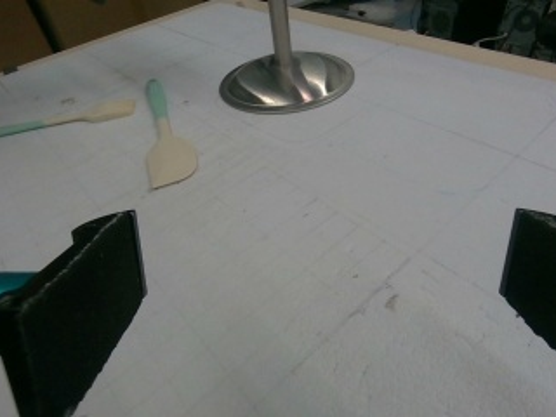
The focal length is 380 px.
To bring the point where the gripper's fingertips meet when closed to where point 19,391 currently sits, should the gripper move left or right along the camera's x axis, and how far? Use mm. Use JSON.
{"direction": "left", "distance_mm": 49}

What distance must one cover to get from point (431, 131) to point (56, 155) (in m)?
0.340

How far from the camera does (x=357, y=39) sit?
0.474 metres

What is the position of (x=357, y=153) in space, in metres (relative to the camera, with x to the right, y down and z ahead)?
(0.063, -0.043, 0.300)

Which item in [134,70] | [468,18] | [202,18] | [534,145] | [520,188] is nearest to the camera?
[520,188]

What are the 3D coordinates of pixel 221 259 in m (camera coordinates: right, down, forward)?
(-0.035, 0.032, 0.237)

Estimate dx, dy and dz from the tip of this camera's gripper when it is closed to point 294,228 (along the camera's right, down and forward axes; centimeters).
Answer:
(0.1, 0.7, 13.7)

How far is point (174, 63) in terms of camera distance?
1.611ft

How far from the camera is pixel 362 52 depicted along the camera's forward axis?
0.443 metres

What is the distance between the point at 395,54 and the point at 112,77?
35.1cm

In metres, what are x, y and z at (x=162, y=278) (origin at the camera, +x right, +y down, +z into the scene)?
(-0.071, 0.043, 0.233)

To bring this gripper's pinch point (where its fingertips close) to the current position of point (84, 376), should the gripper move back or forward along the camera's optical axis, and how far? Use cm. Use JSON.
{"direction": "back", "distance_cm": 4.4}

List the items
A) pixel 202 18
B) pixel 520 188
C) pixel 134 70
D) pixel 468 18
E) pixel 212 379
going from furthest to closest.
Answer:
pixel 468 18 → pixel 202 18 → pixel 134 70 → pixel 520 188 → pixel 212 379

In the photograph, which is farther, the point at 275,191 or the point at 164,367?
the point at 275,191

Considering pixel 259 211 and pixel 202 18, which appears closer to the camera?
pixel 259 211

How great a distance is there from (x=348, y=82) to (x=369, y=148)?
114 millimetres

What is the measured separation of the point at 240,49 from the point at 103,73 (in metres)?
0.183

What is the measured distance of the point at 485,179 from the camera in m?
0.260

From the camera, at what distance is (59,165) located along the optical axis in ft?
1.124

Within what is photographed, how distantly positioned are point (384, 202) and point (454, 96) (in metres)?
0.161

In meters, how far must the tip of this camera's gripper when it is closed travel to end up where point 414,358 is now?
0.107

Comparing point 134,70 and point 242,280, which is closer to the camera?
point 242,280

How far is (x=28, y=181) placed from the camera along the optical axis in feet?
1.083

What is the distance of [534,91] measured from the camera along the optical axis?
33.5cm

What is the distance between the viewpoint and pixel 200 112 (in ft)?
1.262

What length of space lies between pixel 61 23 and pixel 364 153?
1736 mm

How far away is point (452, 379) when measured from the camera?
16.8cm
